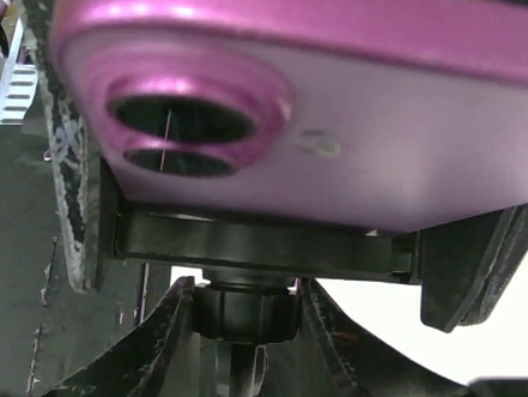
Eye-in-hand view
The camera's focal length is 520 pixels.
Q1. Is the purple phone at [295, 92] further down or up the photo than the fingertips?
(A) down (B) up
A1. B

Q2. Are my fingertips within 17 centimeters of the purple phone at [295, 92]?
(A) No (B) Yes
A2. B

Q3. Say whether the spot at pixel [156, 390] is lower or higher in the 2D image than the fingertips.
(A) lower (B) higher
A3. A

